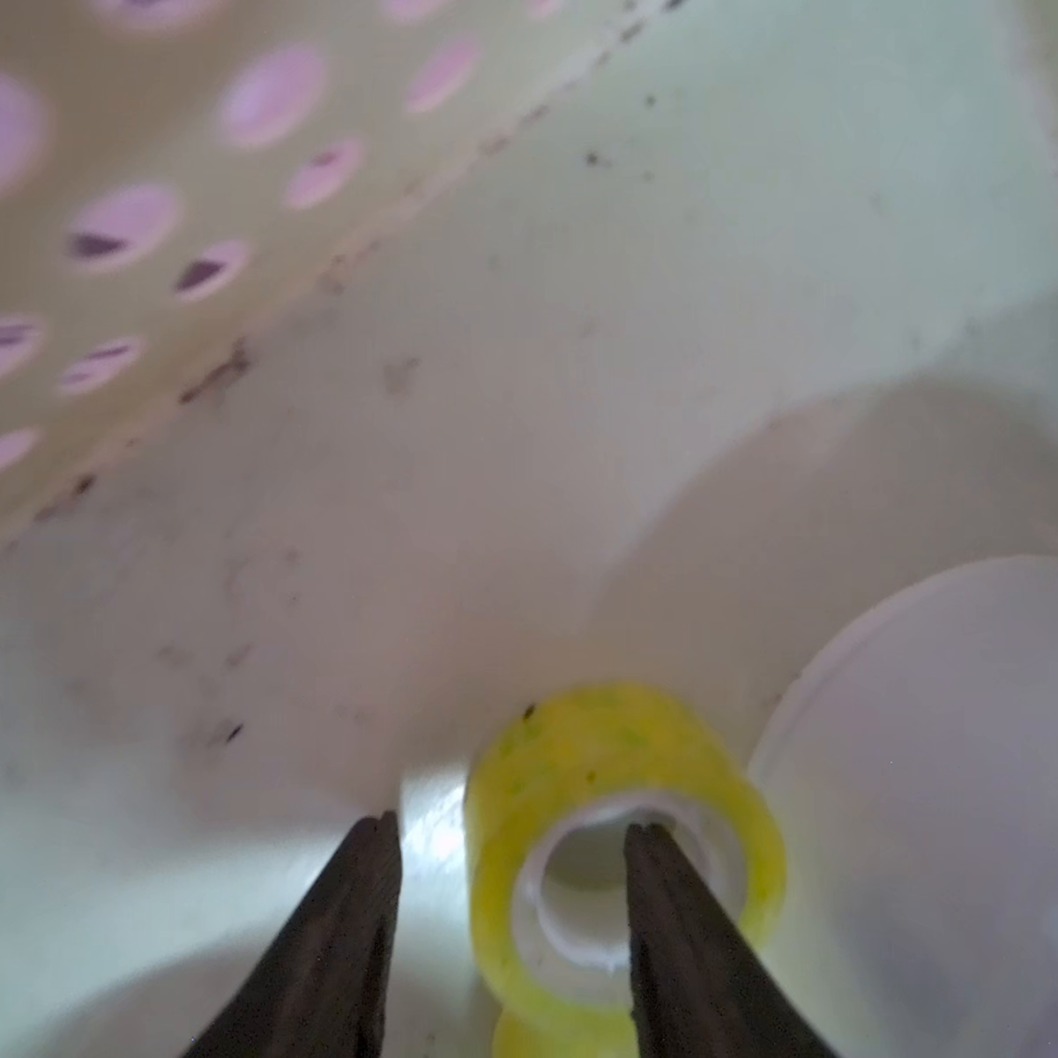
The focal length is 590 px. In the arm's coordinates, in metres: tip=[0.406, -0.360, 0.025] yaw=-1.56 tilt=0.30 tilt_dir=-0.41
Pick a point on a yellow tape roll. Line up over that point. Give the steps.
Yellow tape roll: at (608, 755)
Spot straight below the gripper: (513, 854)
Offset right in the picture: about 0.012 m
Offset up in the picture: about 0.023 m
Picture right, in the arm's axes = (cos(yaw), sin(yaw)) = (cos(-1.56), sin(-1.56)) = (0.011, -1.000)
Picture up, in the arm's axes = (-sin(yaw), cos(yaw)) = (1.000, 0.011)
Move = offset right * picture right + offset up * picture up = 0.012 * (0.011, -1.000) + 0.023 * (1.000, 0.011) = (0.023, -0.012) m
Goal = tip + move = (0.406, -0.360) + (0.023, -0.012) = (0.429, -0.372) m
Length of the move = sqrt(0.023^2 + (-0.012)^2) = 0.026 m
Lined up already (within 0.02 m)? 0.026 >= 0.02, so no
